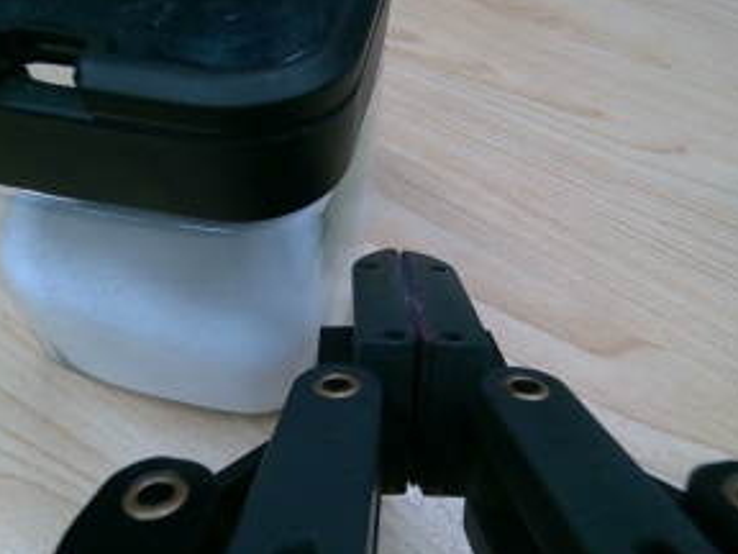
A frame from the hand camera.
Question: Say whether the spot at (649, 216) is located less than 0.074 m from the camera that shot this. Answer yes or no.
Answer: no

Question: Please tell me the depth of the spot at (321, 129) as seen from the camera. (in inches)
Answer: Its depth is about 2.8 in.

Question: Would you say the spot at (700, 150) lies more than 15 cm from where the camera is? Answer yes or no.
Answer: yes

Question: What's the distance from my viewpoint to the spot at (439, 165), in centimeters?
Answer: Looks like 19.2 cm.

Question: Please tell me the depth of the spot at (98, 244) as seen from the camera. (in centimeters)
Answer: The camera is 9.2 cm from the spot at (98, 244).

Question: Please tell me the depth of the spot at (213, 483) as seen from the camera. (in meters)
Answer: 0.060 m, roughly.

